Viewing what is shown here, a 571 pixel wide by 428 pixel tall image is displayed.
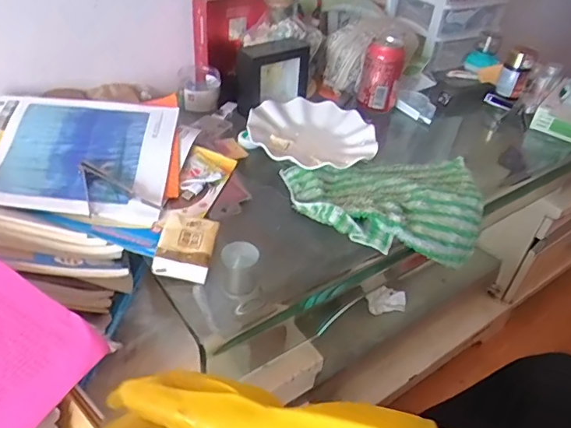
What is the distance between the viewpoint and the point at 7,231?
0.497 meters

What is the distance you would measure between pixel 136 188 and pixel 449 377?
747mm

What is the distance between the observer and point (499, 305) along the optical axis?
100.7 centimetres

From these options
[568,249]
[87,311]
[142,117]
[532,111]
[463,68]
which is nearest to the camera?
[87,311]

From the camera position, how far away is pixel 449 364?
3.242ft

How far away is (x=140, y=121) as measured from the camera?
62.1 cm

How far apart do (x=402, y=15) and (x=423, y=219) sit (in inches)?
23.35

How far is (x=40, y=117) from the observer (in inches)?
24.01

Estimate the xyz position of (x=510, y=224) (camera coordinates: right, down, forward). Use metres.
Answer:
(0.428, 0.020, 0.908)

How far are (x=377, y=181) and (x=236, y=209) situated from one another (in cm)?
18.8

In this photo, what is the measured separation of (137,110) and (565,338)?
3.413 feet

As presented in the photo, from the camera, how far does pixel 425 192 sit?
1.979 ft

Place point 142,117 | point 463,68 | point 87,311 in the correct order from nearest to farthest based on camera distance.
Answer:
point 87,311 < point 142,117 < point 463,68

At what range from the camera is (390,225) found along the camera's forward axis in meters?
0.547

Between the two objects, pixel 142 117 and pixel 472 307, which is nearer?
pixel 142 117

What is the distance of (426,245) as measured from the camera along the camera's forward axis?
0.568 metres

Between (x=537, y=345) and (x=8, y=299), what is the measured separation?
108.1 cm

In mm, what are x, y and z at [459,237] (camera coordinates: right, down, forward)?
(219, 30, 604)

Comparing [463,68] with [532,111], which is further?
[463,68]

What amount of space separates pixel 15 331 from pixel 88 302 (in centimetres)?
12.2

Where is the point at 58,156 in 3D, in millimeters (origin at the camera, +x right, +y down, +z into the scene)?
(-274, -69, 584)

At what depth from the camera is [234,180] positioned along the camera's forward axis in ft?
1.973

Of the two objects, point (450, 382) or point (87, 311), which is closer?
point (87, 311)
